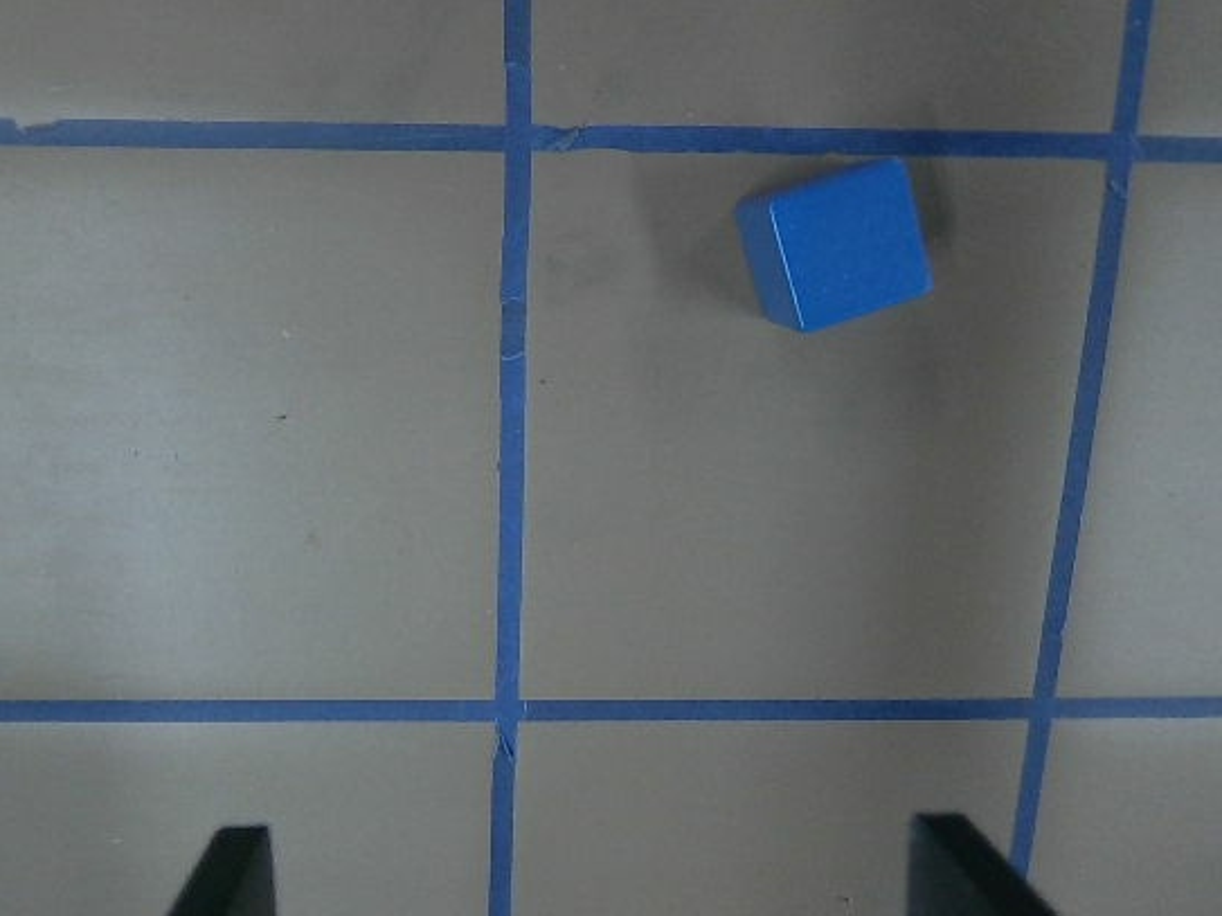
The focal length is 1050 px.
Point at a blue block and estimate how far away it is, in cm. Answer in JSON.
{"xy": [833, 241], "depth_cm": 36.5}
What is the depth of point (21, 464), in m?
0.427
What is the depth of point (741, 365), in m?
0.426
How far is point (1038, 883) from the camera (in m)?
0.487
